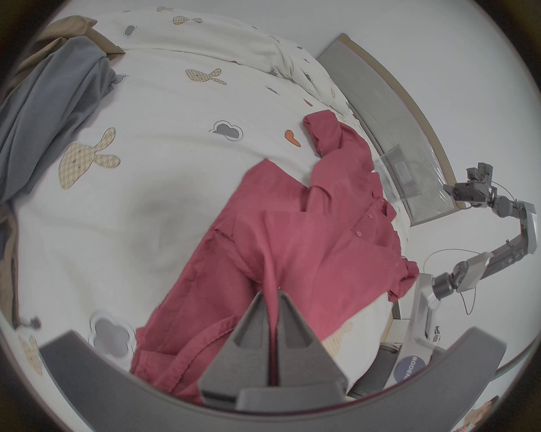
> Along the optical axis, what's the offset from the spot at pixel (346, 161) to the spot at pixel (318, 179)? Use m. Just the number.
-0.035
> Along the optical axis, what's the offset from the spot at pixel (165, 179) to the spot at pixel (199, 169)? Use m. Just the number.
0.023
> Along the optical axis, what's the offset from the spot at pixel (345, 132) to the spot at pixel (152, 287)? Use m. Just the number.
-0.166
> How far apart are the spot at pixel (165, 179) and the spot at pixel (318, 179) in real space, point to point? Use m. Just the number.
0.184
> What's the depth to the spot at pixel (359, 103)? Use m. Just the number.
0.761
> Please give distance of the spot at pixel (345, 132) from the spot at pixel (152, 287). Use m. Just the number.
0.384
